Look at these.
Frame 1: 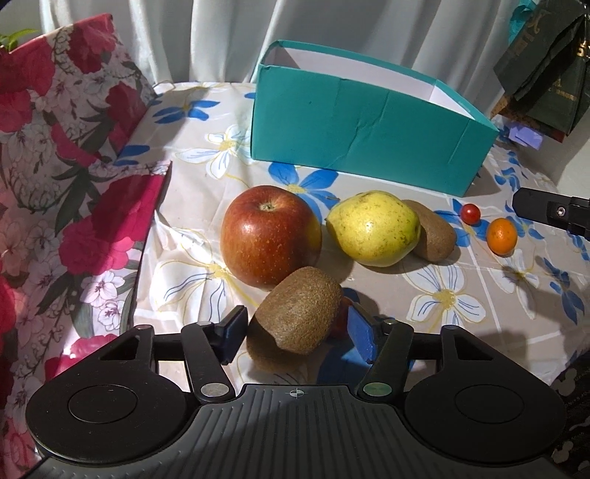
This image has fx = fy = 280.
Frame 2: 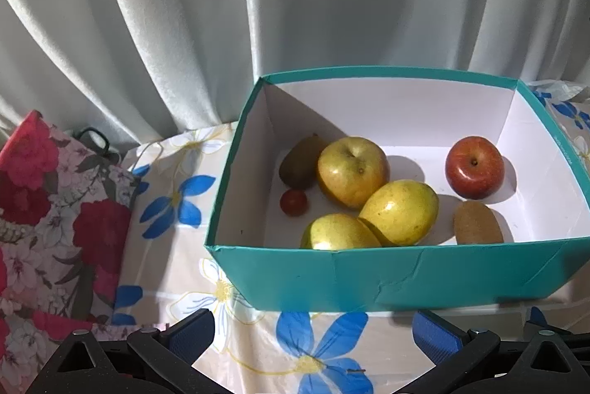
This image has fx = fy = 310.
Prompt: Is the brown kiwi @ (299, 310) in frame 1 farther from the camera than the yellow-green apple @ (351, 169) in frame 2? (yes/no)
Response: No

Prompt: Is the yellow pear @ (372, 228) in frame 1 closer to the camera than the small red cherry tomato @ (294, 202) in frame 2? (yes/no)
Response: Yes

